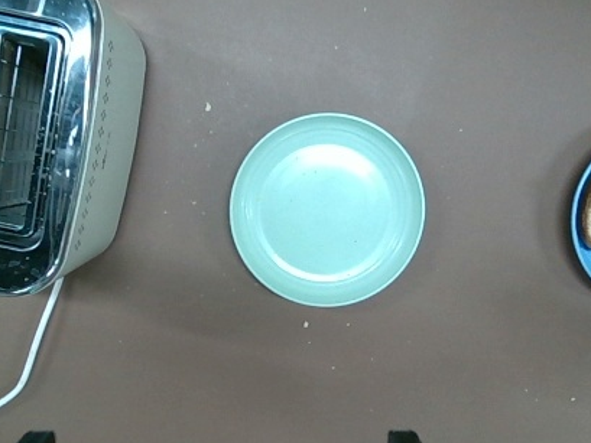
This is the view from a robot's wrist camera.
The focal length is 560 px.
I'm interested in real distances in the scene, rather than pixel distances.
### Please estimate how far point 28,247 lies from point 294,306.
Roughly 29.2cm.

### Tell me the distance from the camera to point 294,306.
Roughly 60.6cm.

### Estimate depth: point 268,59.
Roughly 57.5cm.

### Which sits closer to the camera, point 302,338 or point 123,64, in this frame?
Point 123,64.

